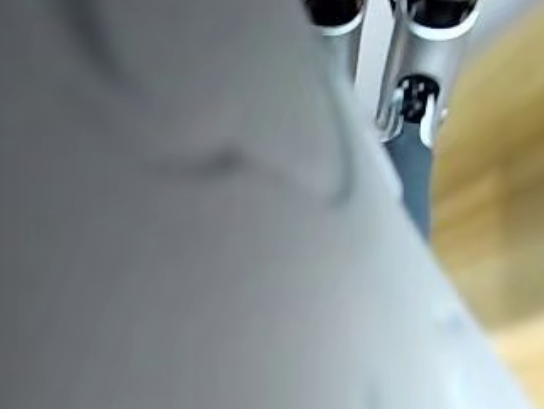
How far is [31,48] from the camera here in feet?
0.10

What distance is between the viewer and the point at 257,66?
0.04 meters

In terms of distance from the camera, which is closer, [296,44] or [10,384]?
[10,384]

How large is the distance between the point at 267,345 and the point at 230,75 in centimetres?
2.1

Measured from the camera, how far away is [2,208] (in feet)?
0.10

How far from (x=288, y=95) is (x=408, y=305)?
0.067 ft

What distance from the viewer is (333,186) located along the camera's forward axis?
0.05m

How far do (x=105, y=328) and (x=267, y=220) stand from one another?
0.01 metres

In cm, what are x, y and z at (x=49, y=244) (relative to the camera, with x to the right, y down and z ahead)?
(-1.4, 0.2, 3.3)

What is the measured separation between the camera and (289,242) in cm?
4.1

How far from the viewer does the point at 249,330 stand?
3.6 centimetres

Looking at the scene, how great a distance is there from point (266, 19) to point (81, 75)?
2.1 centimetres

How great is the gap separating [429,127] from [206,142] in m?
0.08

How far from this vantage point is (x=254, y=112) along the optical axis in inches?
1.65

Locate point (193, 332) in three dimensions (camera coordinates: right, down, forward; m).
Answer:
(-0.005, 0.008, 0.034)

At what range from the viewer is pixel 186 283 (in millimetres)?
35

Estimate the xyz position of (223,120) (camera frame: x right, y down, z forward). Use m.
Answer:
(-0.004, -0.006, 0.040)

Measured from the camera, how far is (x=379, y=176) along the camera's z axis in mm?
52
